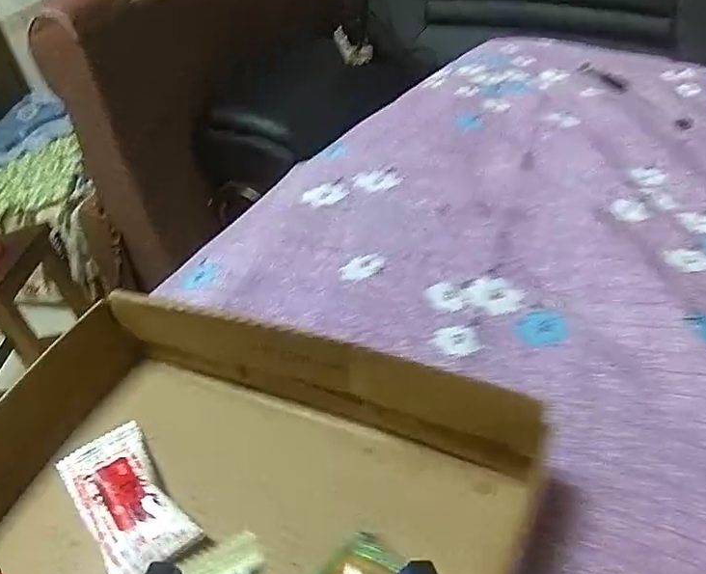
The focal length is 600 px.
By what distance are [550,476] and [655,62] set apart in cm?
49.6

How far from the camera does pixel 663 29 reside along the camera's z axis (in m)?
1.116

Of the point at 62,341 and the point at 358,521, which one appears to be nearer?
the point at 358,521

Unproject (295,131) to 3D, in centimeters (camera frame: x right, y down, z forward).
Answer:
(-11.4, -33.4, 123.2)

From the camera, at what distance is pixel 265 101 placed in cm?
128.9

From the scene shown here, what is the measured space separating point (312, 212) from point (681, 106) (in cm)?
33.4

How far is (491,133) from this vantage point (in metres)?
0.416

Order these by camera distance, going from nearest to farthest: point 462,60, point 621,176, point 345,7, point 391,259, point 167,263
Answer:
point 391,259 → point 621,176 → point 462,60 → point 167,263 → point 345,7

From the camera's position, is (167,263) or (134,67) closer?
(134,67)

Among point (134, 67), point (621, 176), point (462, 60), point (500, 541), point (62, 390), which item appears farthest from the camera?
point (134, 67)

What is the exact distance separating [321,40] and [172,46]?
1.562 feet

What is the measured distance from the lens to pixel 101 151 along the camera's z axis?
48.20 inches

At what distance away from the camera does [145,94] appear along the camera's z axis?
1193mm

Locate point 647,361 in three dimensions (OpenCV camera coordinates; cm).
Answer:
(12.7, 2.5, 23.2)

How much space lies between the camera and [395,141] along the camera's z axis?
420 millimetres

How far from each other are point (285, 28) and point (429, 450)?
1.473 metres

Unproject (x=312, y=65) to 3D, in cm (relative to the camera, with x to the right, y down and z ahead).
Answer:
(-8.9, -56.7, 143.0)

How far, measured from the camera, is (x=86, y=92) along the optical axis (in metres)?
1.112

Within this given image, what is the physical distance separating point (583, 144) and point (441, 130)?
0.339ft

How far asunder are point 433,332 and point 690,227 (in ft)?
0.568

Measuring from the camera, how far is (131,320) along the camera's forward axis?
0.261 metres

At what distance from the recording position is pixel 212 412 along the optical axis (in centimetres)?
24.2

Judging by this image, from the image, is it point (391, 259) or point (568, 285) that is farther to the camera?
point (391, 259)
